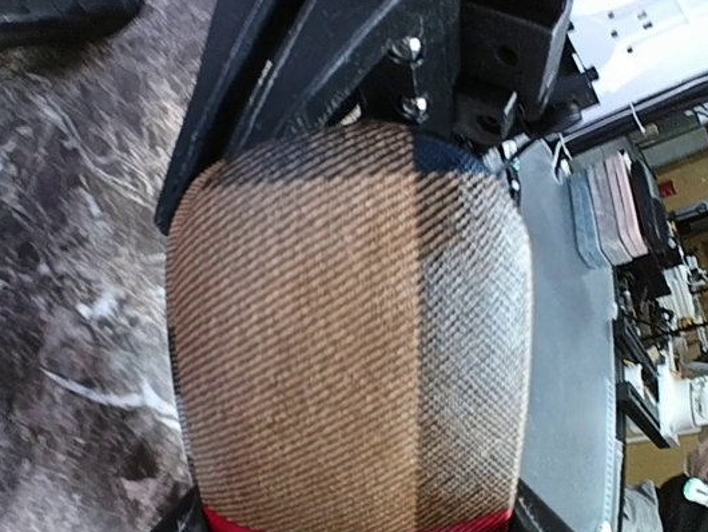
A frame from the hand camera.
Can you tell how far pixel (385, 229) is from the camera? It's 6.2 cm away.
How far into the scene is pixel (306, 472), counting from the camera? Around 6.5 cm.
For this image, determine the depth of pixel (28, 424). That's 13.9 cm.
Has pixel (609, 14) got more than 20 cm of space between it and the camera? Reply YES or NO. YES
